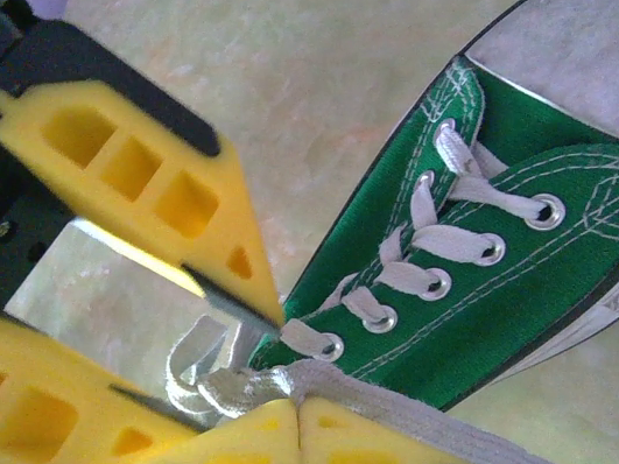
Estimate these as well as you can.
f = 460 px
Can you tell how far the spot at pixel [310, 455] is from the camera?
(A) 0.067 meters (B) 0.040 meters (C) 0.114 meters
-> A
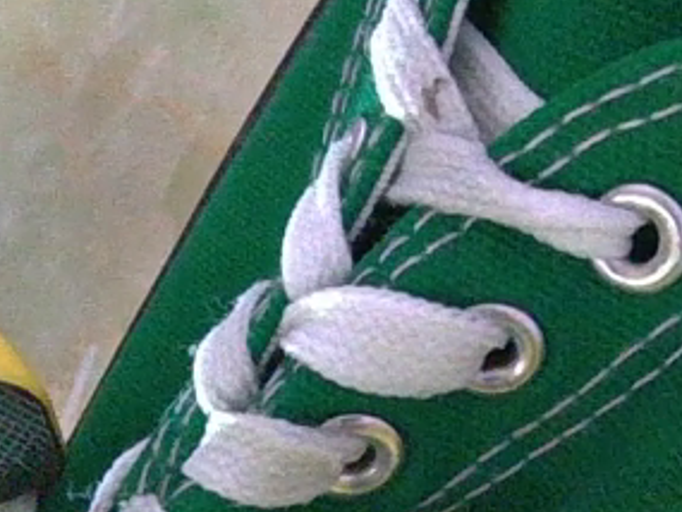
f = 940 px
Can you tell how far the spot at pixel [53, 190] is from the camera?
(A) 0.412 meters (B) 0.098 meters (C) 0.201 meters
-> C
